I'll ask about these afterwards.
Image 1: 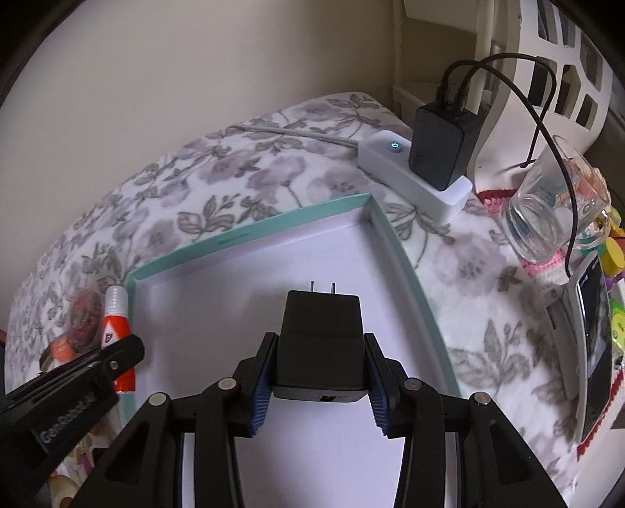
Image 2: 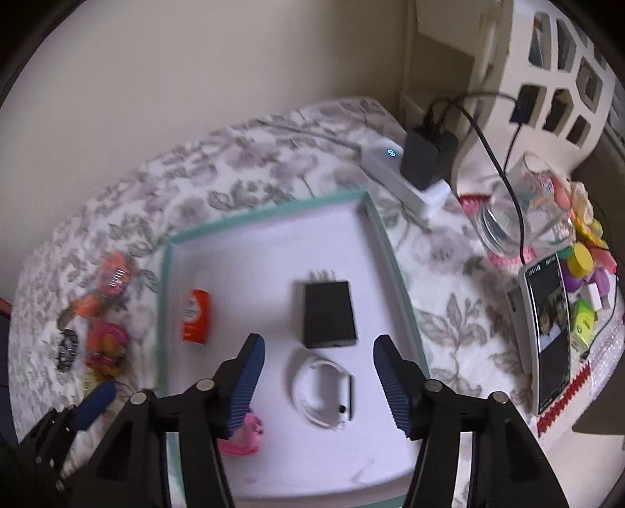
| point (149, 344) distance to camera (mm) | 219 |
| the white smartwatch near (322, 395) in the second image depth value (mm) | 186 |
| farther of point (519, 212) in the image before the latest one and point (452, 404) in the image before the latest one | point (519, 212) in the image before the latest one |
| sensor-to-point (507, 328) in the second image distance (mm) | 191 |
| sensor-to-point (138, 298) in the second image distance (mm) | 244 |
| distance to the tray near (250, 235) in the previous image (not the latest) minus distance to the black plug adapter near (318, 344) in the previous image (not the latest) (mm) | 83 |
